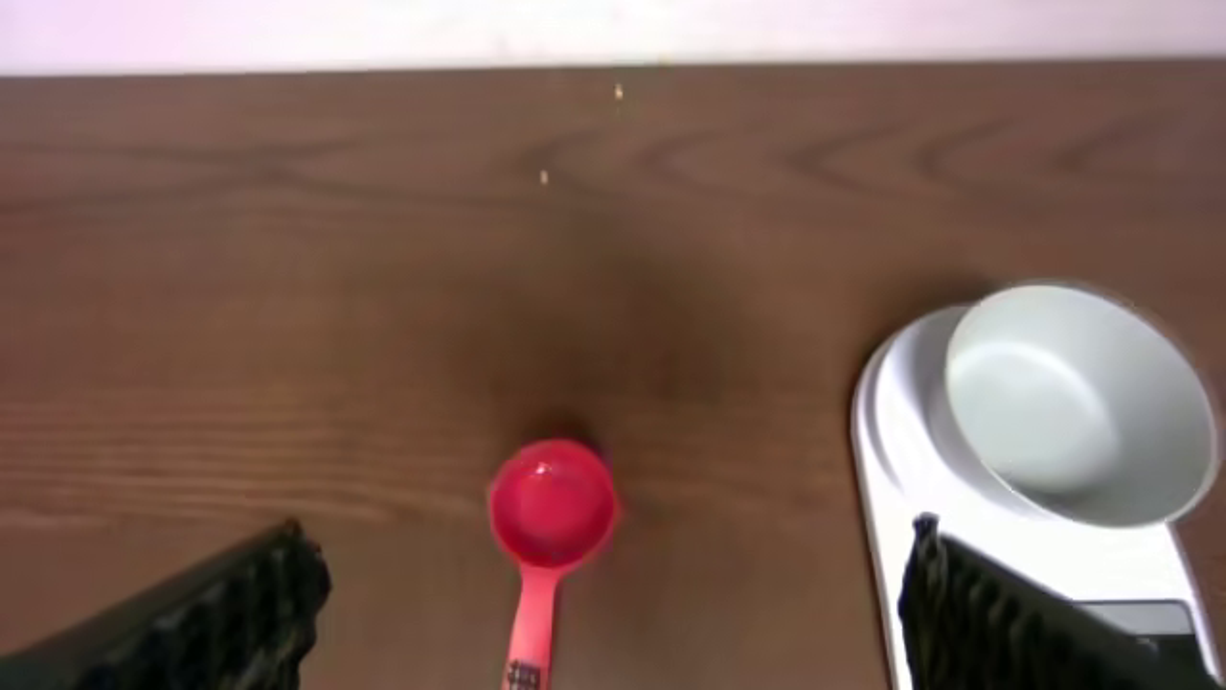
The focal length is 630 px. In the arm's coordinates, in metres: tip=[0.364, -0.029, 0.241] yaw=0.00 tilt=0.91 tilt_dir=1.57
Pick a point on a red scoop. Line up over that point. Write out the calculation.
Red scoop: at (552, 516)
Where the gripper would land: (614, 625)
Gap right in the picture ≈ -0.033 m
Gap up in the picture ≈ 0.054 m
Picture right, in the arm's axes = (cos(yaw), sin(yaw)) = (cos(0.00), sin(0.00)) = (1.000, 0.000)
Picture up, in the arm's axes = (-sin(yaw), cos(yaw)) = (0.000, 1.000)
Move = gap right * picture right + gap up * picture up = -0.033 * (1.000, 0.000) + 0.054 * (0.000, 1.000) = (-0.033, 0.054) m
Target = tip + move = (0.364, -0.029) + (-0.033, 0.054) = (0.331, 0.025) m
Distance to move = sqrt((-0.033)^2 + 0.054^2) = 0.063 m
Lined up already (within 0.02 m)? 0.063 >= 0.02, so no
